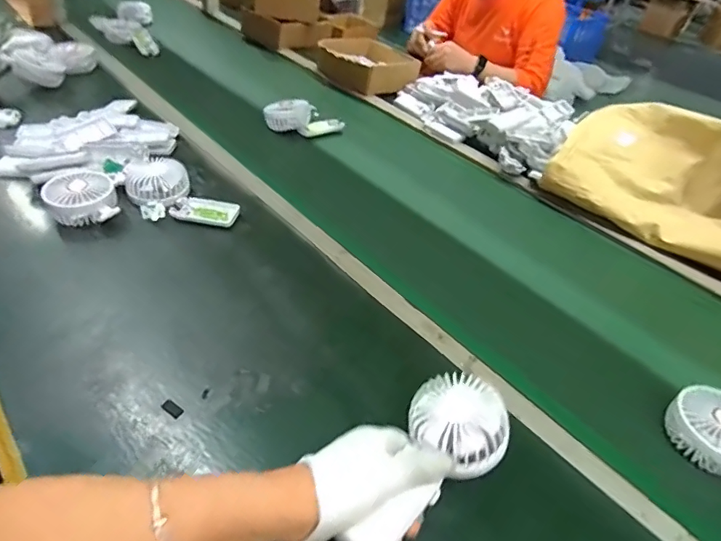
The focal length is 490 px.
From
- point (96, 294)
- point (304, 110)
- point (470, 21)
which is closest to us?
point (96, 294)

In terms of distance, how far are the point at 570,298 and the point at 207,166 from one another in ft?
1.978

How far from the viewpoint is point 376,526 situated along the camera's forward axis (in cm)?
37.2

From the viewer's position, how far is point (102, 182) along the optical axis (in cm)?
68.8

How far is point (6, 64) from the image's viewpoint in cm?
95.3

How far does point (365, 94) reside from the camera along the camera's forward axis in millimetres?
1151

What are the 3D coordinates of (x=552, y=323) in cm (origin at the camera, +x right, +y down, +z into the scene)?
(26.5, 7.3, 66.8)

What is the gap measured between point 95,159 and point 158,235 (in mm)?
198

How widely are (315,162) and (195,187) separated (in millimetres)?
255

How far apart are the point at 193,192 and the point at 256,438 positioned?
431 millimetres

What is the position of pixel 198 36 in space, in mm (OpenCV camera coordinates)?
(-494, -711, 1480)

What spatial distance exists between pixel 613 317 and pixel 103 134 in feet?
2.698

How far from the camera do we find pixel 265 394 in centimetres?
50.5

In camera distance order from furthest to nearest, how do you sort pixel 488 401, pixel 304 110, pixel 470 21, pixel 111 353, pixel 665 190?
pixel 470 21 → pixel 304 110 → pixel 665 190 → pixel 111 353 → pixel 488 401

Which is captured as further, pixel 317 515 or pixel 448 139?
pixel 448 139

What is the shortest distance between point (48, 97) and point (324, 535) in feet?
3.378

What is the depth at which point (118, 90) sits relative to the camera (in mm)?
1044

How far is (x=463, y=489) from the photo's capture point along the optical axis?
1.538 feet

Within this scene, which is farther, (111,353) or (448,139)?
(448,139)

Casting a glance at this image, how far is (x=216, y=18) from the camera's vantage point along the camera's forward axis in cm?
149.4

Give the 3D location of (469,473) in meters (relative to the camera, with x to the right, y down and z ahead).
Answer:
(0.093, 0.173, 0.413)

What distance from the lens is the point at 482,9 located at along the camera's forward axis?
136.2cm

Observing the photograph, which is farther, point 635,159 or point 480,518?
point 635,159
